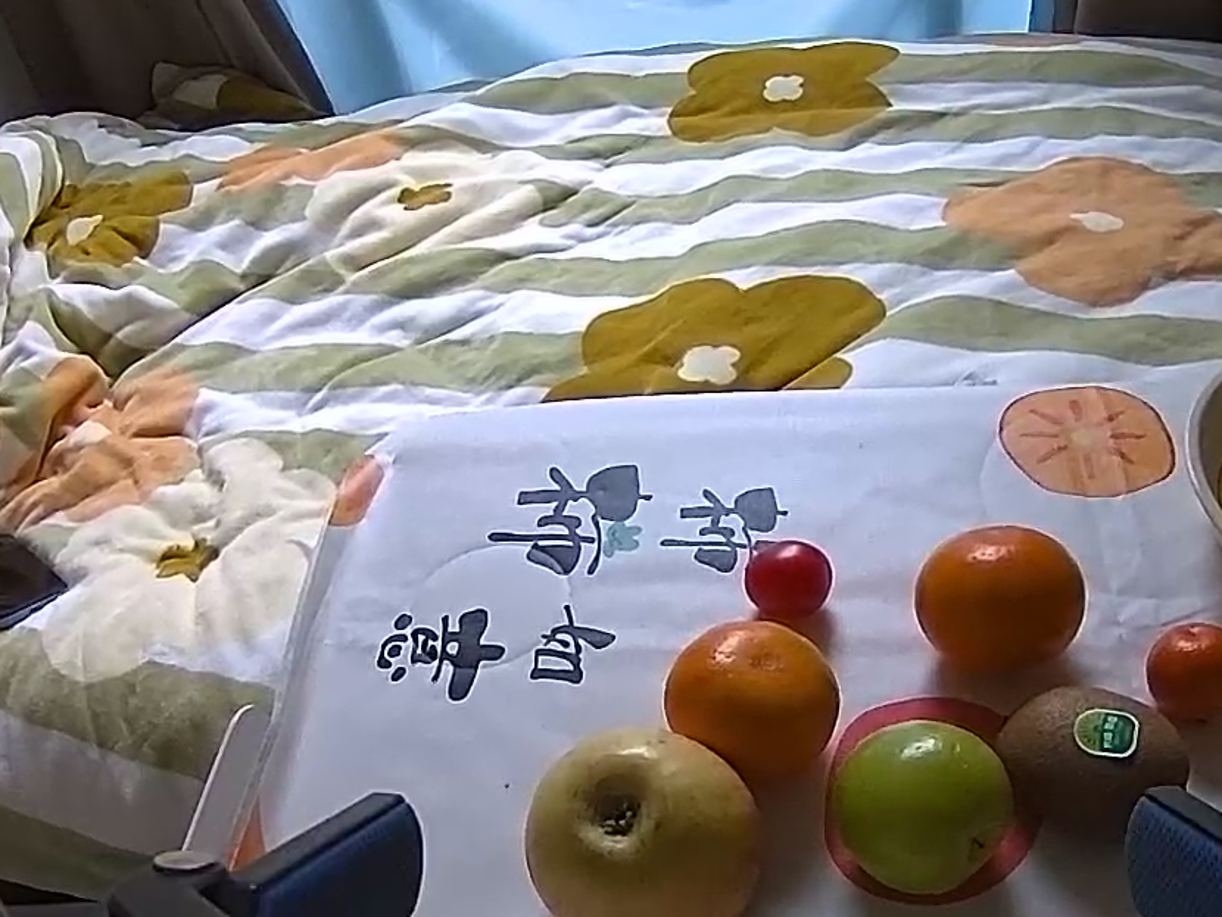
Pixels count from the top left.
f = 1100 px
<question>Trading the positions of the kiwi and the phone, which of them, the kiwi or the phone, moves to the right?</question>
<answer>the phone</answer>
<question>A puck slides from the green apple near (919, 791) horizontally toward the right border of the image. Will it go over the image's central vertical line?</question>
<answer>no</answer>
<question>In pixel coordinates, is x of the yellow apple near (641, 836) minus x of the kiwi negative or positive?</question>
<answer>negative</answer>
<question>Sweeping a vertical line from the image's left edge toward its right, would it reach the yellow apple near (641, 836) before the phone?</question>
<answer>no</answer>
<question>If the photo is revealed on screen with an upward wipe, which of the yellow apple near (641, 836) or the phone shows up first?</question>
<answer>the yellow apple</answer>
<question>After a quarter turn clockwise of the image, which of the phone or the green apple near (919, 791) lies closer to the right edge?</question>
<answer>the phone</answer>
